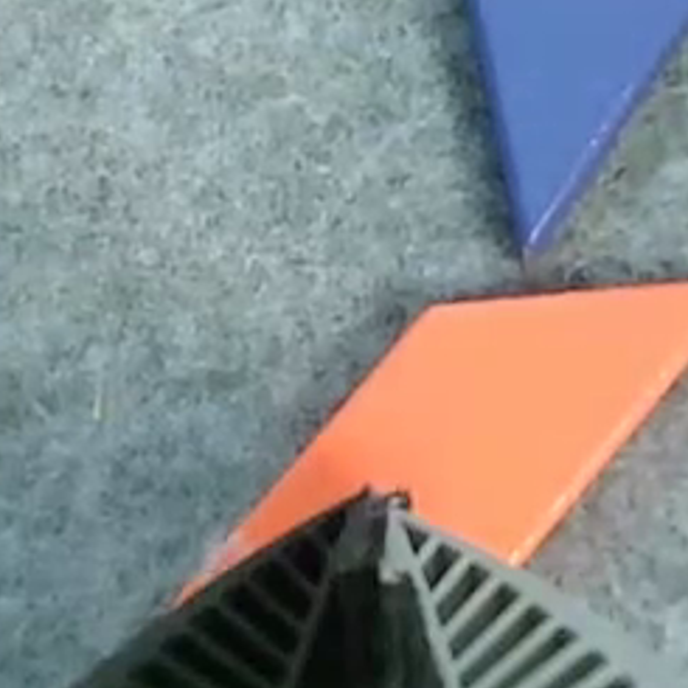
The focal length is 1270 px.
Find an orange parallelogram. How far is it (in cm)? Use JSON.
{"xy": [523, 408], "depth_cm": 13.2}
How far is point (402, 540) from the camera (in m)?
0.117
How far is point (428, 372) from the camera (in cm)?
13.4
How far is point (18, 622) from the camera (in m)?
0.143
